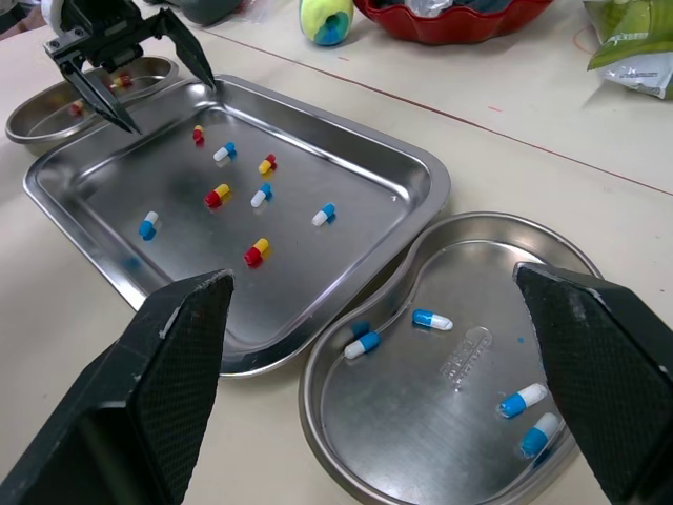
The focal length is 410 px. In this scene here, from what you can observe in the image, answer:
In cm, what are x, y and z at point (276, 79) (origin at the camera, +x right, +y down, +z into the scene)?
(-6.7, -18.8, 44.3)

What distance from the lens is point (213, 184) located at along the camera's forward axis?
13.20 inches

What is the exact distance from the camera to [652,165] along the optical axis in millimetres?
290

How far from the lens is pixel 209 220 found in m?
0.31

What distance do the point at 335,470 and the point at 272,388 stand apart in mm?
57

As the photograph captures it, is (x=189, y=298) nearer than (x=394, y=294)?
Yes

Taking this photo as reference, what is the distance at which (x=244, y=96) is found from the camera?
1.289ft

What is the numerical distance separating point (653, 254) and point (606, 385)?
22.1 centimetres

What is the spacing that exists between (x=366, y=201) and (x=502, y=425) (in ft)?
0.56

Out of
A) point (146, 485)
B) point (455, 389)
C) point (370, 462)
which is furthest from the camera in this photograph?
point (455, 389)

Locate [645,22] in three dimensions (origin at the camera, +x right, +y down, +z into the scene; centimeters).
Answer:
(22.7, -17.0, 30.0)

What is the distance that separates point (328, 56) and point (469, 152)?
23.3cm

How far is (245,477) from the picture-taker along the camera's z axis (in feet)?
0.59

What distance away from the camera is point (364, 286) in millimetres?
222

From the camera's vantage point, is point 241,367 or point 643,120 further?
point 643,120

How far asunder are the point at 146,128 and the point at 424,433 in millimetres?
365

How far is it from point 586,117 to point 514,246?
17.3 cm

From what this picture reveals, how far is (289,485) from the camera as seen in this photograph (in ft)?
0.58

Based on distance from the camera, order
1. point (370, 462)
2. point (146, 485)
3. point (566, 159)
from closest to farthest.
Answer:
1. point (146, 485)
2. point (370, 462)
3. point (566, 159)

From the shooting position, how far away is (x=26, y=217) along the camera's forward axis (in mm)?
326

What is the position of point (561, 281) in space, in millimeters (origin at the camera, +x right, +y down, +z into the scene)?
(45, 6, 82)

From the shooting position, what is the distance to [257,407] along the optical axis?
20.1 cm

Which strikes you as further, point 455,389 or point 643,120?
point 643,120
